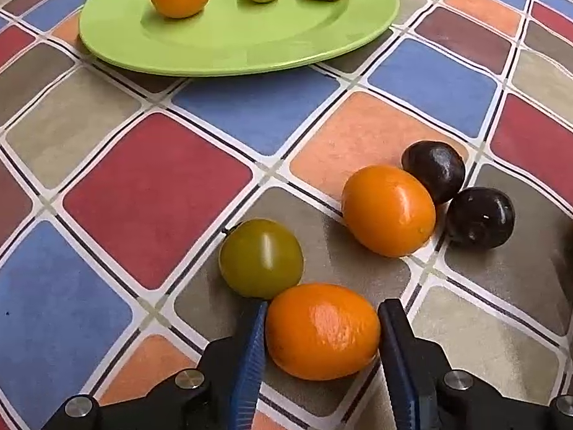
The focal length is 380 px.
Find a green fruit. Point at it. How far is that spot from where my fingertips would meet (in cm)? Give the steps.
Where the fingertips would meet: at (322, 311), depth ≈ 13.1 cm
Green fruit: at (261, 258), depth ≈ 11.7 cm
Ahead = object depth − fingertip depth = 11.7 − 13.1 = -1.4 cm
Right of the fingertips ≈ -1.9 cm
Down from the fingertips ≈ -2.1 cm
Straight-line distance = √(ahead² + right² + down²) = √((-1.4)² + (-1.9)² + (-2.1)²) = 3.2 cm
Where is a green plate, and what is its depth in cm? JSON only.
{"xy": [179, 39], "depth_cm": 20.1}
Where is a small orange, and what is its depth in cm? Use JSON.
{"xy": [323, 331], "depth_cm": 10.0}
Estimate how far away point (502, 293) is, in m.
0.144
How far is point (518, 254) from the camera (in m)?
0.154
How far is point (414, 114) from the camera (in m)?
0.191
